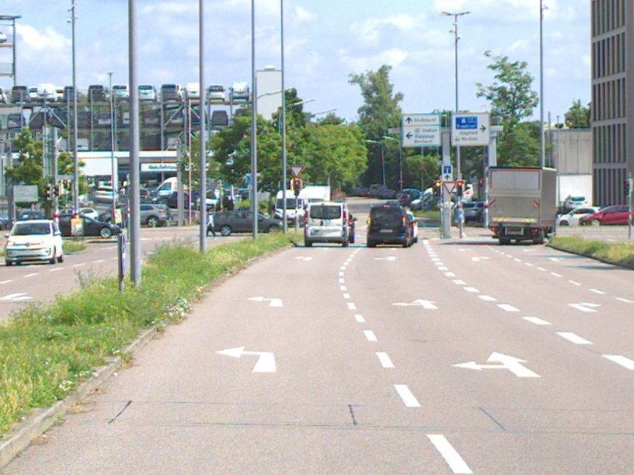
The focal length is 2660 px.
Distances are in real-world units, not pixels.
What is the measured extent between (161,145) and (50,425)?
29357 mm

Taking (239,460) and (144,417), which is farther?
(144,417)

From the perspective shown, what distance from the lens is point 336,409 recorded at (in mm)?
22232

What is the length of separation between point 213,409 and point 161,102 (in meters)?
26.3

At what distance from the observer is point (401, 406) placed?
2274 cm

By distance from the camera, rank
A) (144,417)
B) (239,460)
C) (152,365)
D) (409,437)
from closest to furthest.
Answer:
(239,460), (409,437), (144,417), (152,365)

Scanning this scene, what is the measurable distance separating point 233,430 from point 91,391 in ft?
8.51

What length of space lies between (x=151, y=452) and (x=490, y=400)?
642cm

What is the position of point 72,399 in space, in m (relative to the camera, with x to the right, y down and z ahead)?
(-1.90, 1.25, 20.66)

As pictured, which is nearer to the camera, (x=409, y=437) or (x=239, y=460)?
(x=239, y=460)

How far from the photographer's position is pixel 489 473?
16.7 m

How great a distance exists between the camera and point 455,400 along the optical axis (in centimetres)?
2359

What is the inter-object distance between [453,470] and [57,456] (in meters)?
2.55

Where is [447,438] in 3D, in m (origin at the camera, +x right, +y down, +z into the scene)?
(0.94, 1.44, 19.11)

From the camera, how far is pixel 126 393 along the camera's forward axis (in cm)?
2370

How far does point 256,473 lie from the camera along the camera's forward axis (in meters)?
16.4

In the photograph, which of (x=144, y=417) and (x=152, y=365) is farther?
(x=152, y=365)

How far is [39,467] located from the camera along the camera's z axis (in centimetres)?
1650

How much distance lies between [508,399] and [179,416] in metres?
4.02

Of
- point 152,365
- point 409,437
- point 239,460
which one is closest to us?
point 239,460

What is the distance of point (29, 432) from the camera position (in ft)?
57.7

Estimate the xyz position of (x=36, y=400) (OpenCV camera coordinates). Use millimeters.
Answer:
(-2025, 1170, 19216)

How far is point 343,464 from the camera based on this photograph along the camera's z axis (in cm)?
1710
